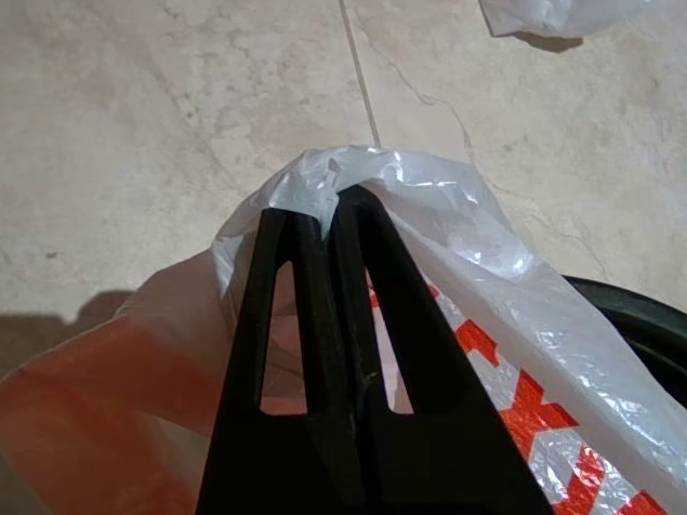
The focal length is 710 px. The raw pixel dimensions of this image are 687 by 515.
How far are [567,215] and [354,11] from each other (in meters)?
0.21

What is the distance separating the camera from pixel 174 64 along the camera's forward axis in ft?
1.51

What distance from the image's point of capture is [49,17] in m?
0.44

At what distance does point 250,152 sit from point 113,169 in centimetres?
9.0

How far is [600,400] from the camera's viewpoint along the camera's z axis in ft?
0.45

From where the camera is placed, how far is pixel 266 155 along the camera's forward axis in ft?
1.52

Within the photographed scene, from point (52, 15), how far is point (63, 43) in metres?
0.02

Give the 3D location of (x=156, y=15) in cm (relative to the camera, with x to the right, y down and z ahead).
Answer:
(-12.9, -16.5, 46.1)

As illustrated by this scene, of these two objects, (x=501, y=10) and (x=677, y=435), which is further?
(x=501, y=10)

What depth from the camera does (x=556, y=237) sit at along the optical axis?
0.51 metres

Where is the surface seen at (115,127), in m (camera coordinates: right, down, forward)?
(-0.149, -0.084, 0.439)

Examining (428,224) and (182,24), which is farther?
(182,24)

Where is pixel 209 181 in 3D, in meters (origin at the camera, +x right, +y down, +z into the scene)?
(-0.089, -0.050, 0.452)

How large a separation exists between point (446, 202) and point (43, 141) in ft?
1.15

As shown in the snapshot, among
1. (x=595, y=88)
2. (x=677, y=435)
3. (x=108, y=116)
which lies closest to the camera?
(x=677, y=435)

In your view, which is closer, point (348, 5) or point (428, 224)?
point (428, 224)

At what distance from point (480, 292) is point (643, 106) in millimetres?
468

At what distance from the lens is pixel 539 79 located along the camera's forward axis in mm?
526

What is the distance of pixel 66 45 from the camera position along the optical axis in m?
0.44

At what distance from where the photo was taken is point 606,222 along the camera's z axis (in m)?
0.53

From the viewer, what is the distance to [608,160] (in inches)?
21.02

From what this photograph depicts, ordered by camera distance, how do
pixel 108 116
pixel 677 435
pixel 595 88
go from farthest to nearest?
1. pixel 595 88
2. pixel 108 116
3. pixel 677 435

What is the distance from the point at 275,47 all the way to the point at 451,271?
0.38 metres
